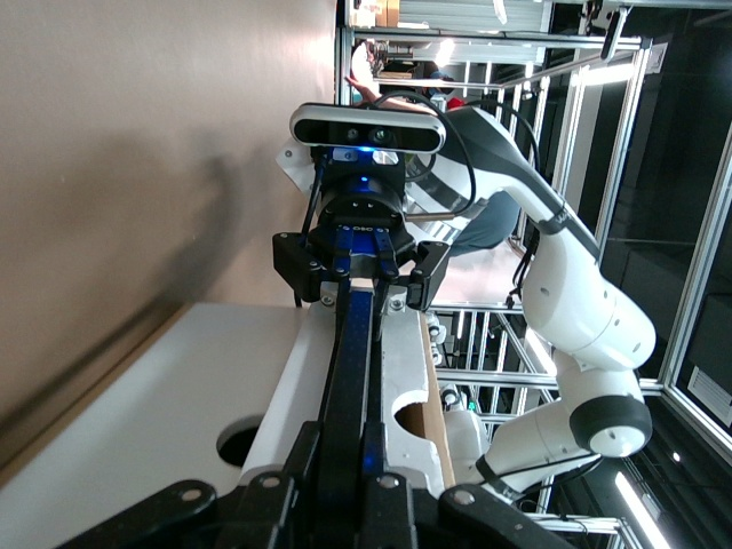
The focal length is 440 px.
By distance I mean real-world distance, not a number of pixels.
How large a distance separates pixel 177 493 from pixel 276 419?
0.253 ft

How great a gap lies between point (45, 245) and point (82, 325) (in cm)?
5.4

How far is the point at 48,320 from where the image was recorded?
22.5 cm

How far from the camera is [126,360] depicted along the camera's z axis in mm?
295

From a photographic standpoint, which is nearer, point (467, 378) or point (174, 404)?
point (174, 404)

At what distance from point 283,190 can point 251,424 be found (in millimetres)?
542

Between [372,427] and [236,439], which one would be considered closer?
[372,427]

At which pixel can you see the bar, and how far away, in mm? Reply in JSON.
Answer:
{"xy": [350, 379], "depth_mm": 169}

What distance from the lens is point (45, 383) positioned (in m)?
0.225

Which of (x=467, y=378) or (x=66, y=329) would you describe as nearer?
(x=66, y=329)

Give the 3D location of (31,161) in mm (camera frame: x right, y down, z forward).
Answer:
(-162, -56, 210)

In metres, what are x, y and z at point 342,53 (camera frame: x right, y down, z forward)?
(-0.105, -0.881, 1.717)

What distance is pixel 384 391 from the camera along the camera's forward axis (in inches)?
8.43

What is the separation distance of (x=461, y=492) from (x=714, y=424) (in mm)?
1576

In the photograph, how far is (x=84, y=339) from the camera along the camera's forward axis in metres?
0.254

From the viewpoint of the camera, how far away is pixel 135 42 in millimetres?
291

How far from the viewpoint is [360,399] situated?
16.0 cm

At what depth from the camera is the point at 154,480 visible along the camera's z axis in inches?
7.80
